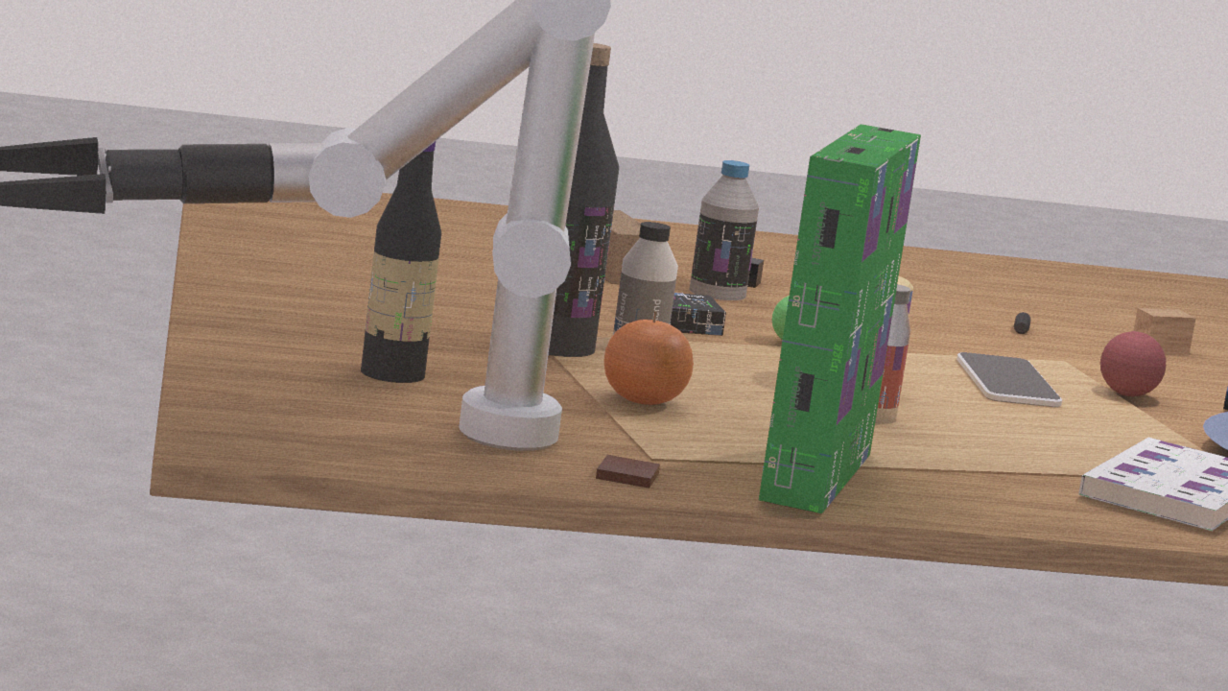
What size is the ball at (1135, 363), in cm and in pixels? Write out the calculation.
Physical size ~ 6.5 cm
Edge pixels: (1100, 363), (1166, 363)
Size in pixels = 1166 - 1100 = 66 px
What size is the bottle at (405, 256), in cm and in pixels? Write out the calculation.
Physical size ~ 20.8 cm
Edge pixels: (392, 381), (417, 156)
Size in pixels = sqrt((417 - 392)**2 + (381 - 156)**2) = 226 px
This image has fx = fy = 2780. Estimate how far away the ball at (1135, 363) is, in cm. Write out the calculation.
Depth = focal length * physical size / size in pixels = 2780 * 6.5 / 66 = 273.8 cm
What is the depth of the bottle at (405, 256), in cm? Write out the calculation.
Depth = focal length * physical size / size in pixels = 2780 * 20.8 / 226 = 255.9 cm
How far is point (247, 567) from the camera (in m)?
3.839
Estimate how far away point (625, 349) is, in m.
2.545
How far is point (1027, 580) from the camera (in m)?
4.238
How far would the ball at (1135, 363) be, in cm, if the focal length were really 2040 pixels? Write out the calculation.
Depth = focal length * physical size / size in pixels = 2040 * 6.5 / 66 = 200.9 cm
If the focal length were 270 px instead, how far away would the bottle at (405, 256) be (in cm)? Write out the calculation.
Depth = focal length * physical size / size in pixels = 270 * 20.8 / 226 = 24.8 cm
